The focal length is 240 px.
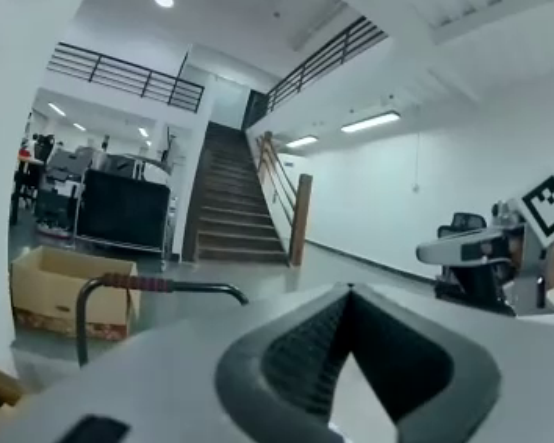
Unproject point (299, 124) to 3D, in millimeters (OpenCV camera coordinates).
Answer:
(369, -1832, 4280)

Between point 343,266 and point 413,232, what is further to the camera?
point 343,266

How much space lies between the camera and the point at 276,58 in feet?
19.282

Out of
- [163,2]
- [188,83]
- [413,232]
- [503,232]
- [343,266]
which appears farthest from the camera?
[188,83]

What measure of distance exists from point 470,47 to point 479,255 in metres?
2.587

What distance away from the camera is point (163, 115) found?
18.969ft

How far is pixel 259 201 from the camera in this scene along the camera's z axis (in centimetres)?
420.4

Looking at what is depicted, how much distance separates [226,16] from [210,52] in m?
1.583

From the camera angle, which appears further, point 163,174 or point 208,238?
point 208,238

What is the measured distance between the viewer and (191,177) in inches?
106.58

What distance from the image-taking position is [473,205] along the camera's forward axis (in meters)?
2.114

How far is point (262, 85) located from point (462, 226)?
7863 mm

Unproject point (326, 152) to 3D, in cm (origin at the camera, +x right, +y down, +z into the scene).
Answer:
(104.3, -150.9, 500.5)

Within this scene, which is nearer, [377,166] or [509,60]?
[509,60]

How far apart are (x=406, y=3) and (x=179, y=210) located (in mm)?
2986

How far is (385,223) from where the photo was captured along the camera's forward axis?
3400 mm

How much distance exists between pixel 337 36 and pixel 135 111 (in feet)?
17.011

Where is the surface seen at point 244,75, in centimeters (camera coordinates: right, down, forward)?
(-133.1, -478.3, 726.7)

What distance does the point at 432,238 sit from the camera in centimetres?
263.0

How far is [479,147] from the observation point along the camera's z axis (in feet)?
6.567

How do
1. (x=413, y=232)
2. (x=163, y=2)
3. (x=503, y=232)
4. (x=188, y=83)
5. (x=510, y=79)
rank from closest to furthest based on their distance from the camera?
(x=503, y=232) < (x=510, y=79) < (x=413, y=232) < (x=163, y=2) < (x=188, y=83)

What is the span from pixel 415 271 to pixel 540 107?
260.2 cm

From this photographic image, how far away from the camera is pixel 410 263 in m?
2.942
